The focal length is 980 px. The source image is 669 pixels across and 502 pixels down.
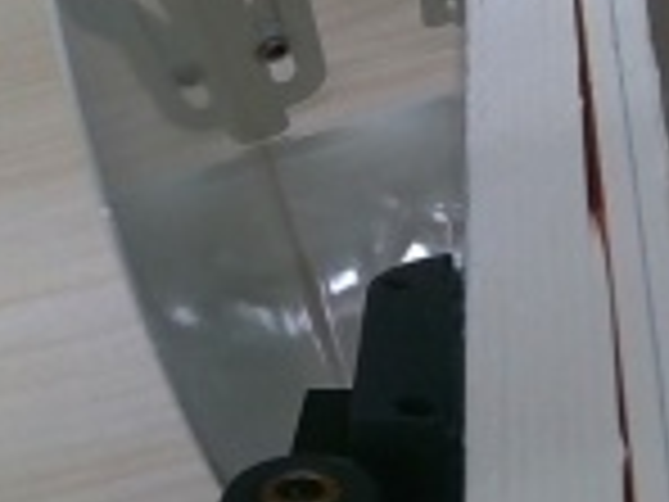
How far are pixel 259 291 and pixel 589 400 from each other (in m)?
0.19

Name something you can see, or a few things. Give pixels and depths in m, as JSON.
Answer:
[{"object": "book", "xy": [549, 205], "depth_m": 0.082}]

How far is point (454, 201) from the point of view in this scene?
0.26 metres

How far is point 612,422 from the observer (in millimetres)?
71

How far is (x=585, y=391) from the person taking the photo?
7.3 cm

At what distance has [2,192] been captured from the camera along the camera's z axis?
286 mm

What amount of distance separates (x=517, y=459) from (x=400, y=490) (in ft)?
0.04

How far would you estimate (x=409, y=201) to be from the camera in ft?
0.87

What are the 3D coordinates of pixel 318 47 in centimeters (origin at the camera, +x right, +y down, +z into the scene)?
(-0.3, -5.1, 25.4)

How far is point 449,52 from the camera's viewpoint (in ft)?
0.93

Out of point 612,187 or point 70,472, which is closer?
point 612,187

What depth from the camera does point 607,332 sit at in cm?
7.6

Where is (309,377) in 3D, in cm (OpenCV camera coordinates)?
(-0.5, 3.2, 24.4)

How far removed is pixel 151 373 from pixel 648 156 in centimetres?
19.2

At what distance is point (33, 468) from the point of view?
251mm

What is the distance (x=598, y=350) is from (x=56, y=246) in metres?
0.22

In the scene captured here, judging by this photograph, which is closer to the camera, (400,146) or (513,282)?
(513,282)
